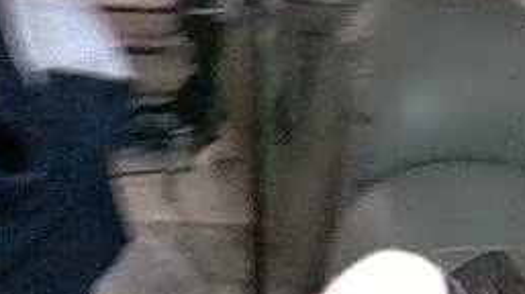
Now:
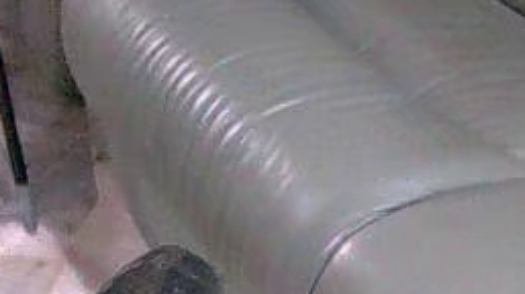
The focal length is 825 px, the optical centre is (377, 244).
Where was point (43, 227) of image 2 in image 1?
out of view
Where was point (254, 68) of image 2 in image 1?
out of view
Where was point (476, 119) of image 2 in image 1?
out of view
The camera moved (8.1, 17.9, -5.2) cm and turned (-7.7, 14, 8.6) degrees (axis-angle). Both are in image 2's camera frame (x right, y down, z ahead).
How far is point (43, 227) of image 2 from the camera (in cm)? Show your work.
In image 1: out of view, so can't triangulate
Depth ≈ 115.2 cm
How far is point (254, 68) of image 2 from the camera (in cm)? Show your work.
In image 1: out of view, so can't triangulate
Depth ≈ 76.2 cm
